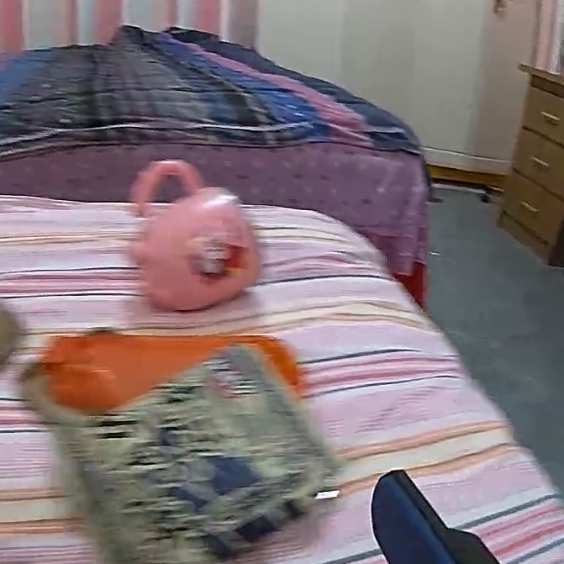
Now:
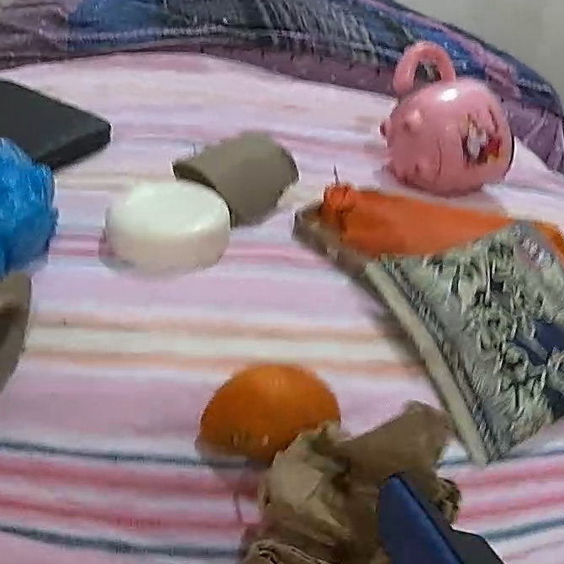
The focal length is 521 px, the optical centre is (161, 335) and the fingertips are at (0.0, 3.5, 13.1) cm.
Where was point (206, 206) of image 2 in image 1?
out of view
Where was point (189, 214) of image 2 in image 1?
out of view
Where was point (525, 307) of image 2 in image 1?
[199, 450]
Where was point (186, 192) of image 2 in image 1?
out of view
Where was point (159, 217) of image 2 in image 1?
out of view
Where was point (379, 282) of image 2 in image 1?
[57, 441]
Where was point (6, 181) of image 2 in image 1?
out of view
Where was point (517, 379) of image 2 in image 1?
[165, 531]
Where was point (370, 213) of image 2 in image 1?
[77, 364]
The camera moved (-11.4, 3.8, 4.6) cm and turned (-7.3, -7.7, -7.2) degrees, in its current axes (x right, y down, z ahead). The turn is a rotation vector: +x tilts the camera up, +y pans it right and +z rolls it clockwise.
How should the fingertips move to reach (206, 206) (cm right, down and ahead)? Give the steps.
In image 1: out of view, so can't triangulate
Depth: about 24.5 cm
Right of the camera: about 2.2 cm
Down from the camera: about -6.2 cm
Offset = (right, down, depth) - fingertips = (2.2, -6.2, 24.5) - (0.0, 3.5, 13.1) = (2.2, -9.7, 11.4) cm
Would closing now pinch that exact spot? no
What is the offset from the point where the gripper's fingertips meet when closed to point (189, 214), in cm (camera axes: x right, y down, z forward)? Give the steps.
In image 1: out of view, so can't triangulate
Depth: about 23.9 cm
Right of the camera: about 1.3 cm
Down from the camera: about -5.7 cm
Offset = (right, down, depth) - fingertips = (1.3, -5.7, 23.9) - (0.0, 3.5, 13.1) = (1.3, -9.2, 10.8) cm
Would closing now pinch that exact spot? no
